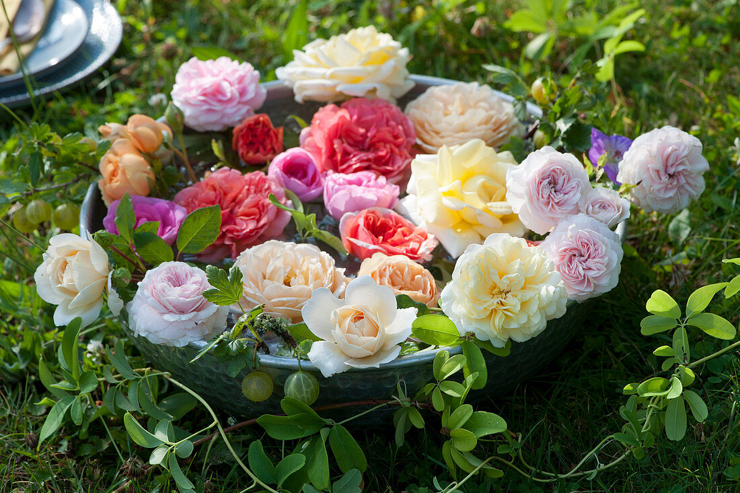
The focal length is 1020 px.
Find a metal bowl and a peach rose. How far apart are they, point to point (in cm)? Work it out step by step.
Metal bowl: pixel (350, 380), depth ≈ 69.1 cm
Peach rose: pixel (401, 277), depth ≈ 73.3 cm
Gap in the image plane ≈ 7.7 cm
Depth gap = 73.3 - 69.1 = 4.2 cm
Distance = √(gap in the image plane² + depth gap²) = √(7.7² + 4.2²) = 8.8 cm
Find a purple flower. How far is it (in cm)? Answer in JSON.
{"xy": [151, 213], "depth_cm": 78.5}
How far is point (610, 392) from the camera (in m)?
0.788
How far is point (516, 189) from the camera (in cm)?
72.9
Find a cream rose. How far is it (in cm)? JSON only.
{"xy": [349, 67], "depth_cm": 87.5}
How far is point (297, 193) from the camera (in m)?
0.827
